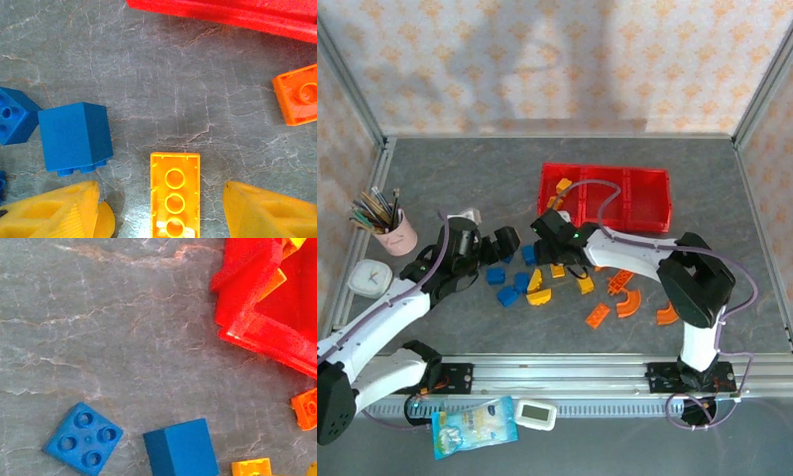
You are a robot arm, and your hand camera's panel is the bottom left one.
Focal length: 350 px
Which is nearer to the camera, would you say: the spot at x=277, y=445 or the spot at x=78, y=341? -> spot at x=78, y=341
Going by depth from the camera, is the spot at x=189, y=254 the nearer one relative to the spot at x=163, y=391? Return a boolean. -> False
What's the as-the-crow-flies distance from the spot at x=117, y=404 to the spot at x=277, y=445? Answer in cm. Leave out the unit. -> 15
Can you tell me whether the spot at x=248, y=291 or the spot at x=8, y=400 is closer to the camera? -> spot at x=8, y=400
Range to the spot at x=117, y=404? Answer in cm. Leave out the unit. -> 23
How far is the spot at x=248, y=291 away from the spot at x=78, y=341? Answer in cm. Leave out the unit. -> 12
